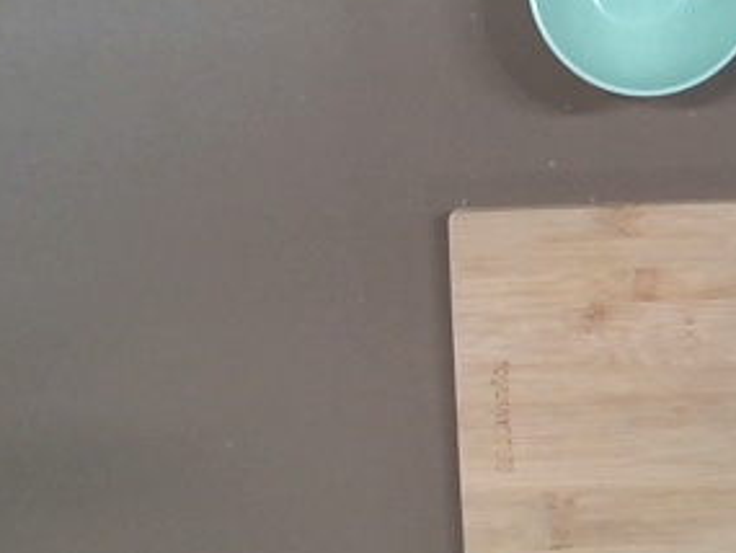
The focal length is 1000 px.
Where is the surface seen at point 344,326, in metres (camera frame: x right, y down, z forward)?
(-0.012, 0.029, 0.599)

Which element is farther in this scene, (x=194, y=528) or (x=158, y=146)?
(x=194, y=528)

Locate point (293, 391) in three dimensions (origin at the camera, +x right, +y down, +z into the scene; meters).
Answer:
(-0.042, 0.068, 0.611)

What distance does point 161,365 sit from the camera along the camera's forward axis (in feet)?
2.039

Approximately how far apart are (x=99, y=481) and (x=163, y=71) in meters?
0.253

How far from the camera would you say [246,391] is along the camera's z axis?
61.6 centimetres

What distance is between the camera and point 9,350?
0.635 metres

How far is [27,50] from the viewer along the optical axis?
59.6 cm

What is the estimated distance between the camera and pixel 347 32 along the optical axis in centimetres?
56.4

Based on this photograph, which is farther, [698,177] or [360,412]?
[360,412]

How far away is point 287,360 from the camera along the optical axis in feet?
1.995

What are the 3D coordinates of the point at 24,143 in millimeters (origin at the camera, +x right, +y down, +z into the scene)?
(-195, -77, 608)

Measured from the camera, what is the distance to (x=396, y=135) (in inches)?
22.49

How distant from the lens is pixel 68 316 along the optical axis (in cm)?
62.5

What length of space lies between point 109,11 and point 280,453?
0.900 ft

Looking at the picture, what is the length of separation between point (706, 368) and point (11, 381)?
41.3 cm

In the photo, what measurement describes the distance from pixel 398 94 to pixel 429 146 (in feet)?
0.111

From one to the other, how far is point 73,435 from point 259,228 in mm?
174

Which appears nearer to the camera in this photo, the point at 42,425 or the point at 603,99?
the point at 603,99

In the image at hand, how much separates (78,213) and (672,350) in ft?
1.159

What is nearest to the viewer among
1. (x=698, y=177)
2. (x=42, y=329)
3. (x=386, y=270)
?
(x=698, y=177)

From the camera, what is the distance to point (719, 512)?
0.572 meters

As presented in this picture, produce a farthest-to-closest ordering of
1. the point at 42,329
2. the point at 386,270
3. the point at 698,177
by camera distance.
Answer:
the point at 42,329
the point at 386,270
the point at 698,177
